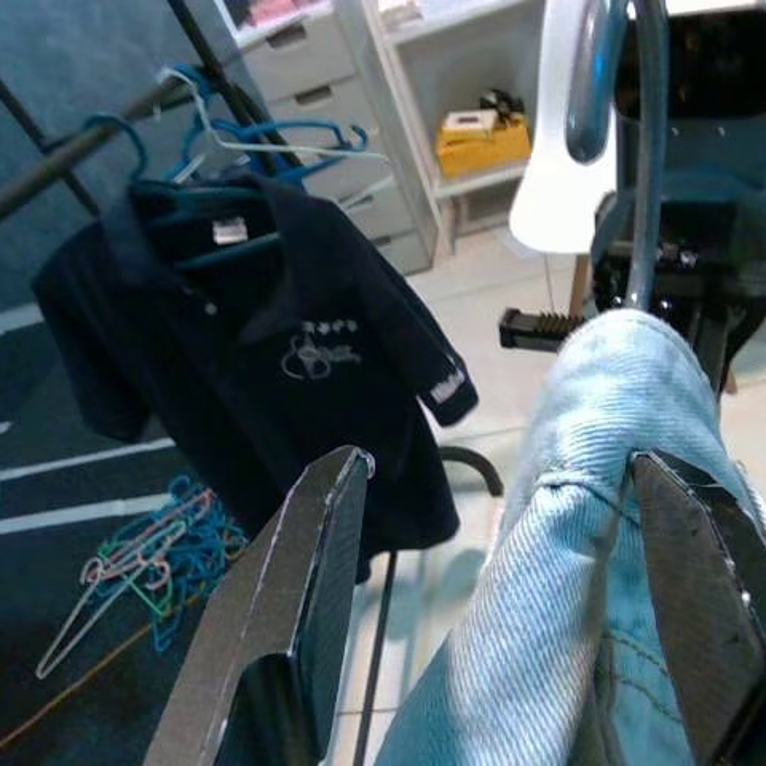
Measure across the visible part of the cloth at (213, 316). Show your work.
Physical size: about 52.8 cm
Edge pixels: (85, 229), (442, 472)
Size in pixels = sqrt((442 - 85)^2 + (472 - 229)^2) = 432 px
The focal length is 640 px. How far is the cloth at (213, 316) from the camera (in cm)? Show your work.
Depth = focal length * physical size / size in pixels = 640 * 52.8 / 432 = 78.2 cm
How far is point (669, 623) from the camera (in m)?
0.086
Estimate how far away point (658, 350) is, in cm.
12.4
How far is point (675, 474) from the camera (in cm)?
9.2
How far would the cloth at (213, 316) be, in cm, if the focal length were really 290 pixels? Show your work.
Depth = focal length * physical size / size in pixels = 290 * 52.8 / 432 = 35.4 cm
